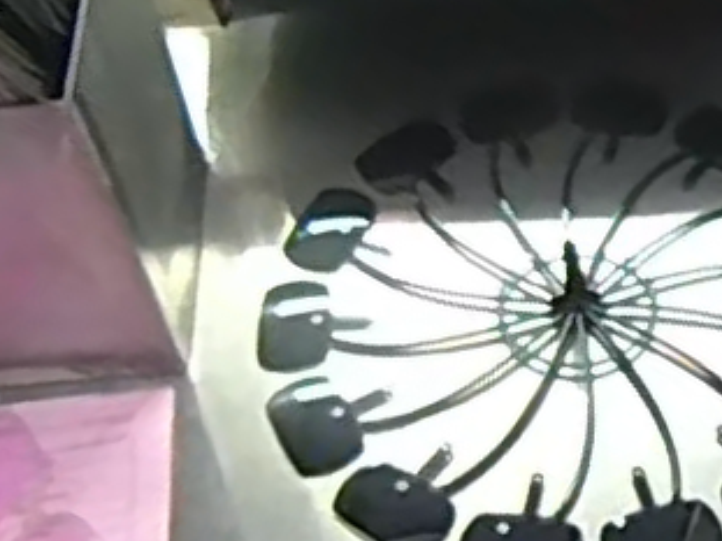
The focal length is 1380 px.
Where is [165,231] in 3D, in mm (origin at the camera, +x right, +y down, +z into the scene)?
(-99, -21, 766)

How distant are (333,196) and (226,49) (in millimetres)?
130

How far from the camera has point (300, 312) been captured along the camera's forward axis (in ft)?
2.54

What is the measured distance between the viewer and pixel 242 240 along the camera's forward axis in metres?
0.84

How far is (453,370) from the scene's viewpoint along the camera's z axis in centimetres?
73.4

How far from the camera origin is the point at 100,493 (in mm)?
710

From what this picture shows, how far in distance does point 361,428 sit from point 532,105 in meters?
0.24

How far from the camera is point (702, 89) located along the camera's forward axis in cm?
83.1

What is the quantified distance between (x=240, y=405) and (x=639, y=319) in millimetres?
213

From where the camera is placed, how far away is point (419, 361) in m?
0.74

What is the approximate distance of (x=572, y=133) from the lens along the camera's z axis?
82.4 centimetres

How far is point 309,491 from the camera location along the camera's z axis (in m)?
0.70

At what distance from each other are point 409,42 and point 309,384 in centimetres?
21.2

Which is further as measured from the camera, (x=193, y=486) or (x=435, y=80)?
(x=435, y=80)

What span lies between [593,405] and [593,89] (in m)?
0.22

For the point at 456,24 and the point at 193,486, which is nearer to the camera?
the point at 193,486

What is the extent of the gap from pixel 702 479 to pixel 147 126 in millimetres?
329

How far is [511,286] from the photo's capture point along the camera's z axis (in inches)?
29.84

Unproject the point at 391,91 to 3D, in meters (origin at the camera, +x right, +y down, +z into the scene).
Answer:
(0.019, -0.105, 0.829)

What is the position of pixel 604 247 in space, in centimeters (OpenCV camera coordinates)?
(13.6, -1.3, 76.9)
